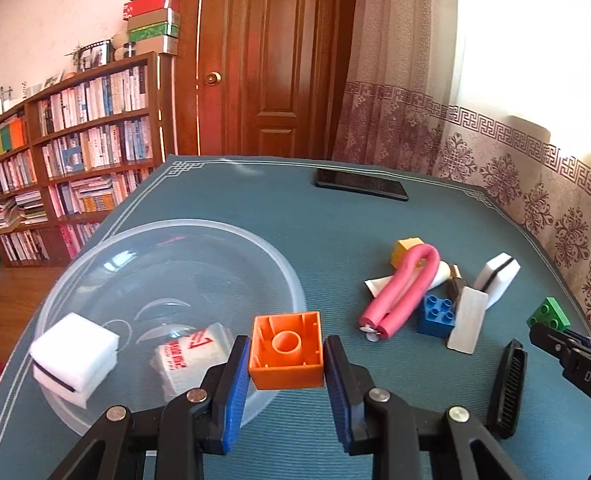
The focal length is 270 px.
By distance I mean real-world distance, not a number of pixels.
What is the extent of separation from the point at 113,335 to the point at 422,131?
0.878 meters

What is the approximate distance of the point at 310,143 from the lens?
51.19 inches

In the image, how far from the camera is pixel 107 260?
0.729 feet

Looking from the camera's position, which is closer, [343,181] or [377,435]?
[377,435]

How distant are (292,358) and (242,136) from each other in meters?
1.296

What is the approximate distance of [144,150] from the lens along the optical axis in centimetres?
108.6

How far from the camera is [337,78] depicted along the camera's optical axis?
1.140 meters

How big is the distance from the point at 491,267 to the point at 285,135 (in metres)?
1.200

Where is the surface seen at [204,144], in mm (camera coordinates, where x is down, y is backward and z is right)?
(-487, -1252, -443)

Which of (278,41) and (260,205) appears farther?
(278,41)

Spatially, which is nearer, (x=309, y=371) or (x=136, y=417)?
(x=136, y=417)

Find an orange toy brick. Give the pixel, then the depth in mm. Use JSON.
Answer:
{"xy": [285, 352], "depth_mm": 102}

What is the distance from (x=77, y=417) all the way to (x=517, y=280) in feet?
1.609

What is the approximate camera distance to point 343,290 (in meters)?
0.255

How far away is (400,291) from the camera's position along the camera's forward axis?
22.5 cm

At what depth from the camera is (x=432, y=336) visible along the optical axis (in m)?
0.212

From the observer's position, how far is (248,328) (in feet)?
0.667

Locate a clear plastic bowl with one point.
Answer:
(247, 234)

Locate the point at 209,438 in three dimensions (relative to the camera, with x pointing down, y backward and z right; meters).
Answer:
(0.052, -0.056, -0.023)

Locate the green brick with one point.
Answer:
(549,312)

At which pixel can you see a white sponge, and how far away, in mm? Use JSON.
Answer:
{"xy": [74, 357], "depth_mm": 113}
